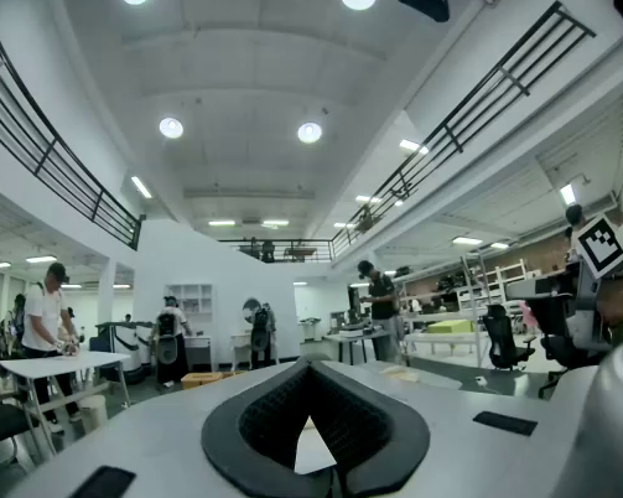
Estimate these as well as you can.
> Which of the surface at (394, 160) and the surface at (175, 233) is at the greater distance from the camera?
surface at (394, 160)
> What depth does the camera see the surface at (393, 318) at, in m? Leave out the unit.
2.25
> Tell me the distance from the camera to the surface at (279, 140). In m, please. Leave out the unit.
5.26
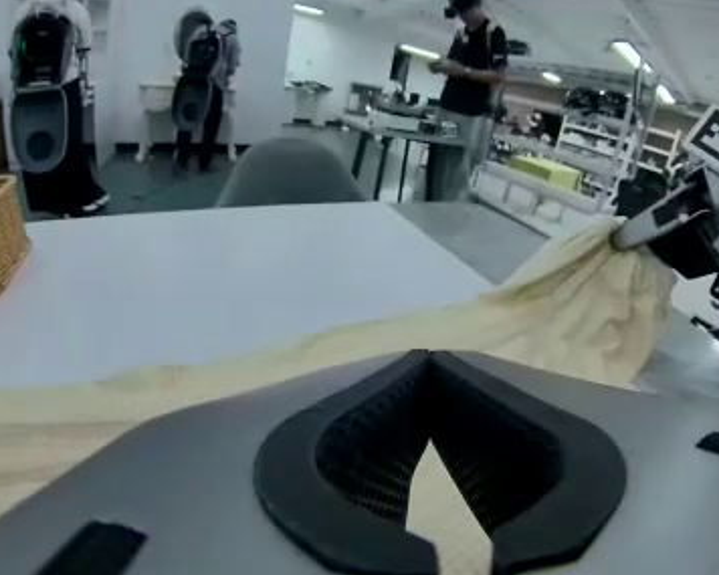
> Which of the surface at (406, 303) and the surface at (481, 148) is at the greater distance from the camera?
surface at (481, 148)
> What depth does the camera see the surface at (190, 11) at, in m? Leave out the unit.
2.19
> Tell me the distance from the camera to the surface at (198, 140). In m, please. Leave out the unit.
2.92
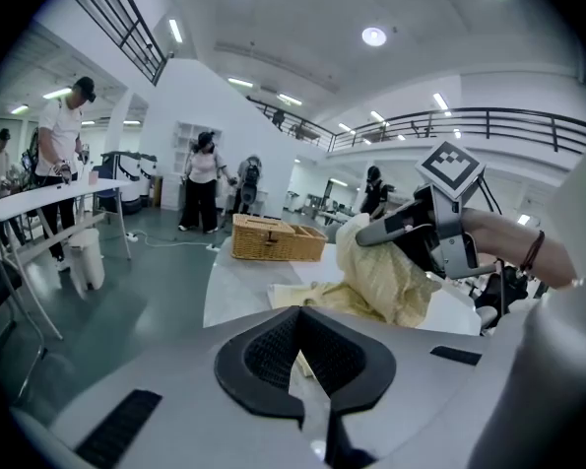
> Which of the surface at (261, 306) and the surface at (328, 156) is at the greater distance from the camera?
surface at (328, 156)
> What depth does the camera see the surface at (433, 210) at, in m? Leave out the unit.
0.13
> Tell me the distance from the camera to the surface at (416, 146). In m, please. Leave out the unit.
2.23
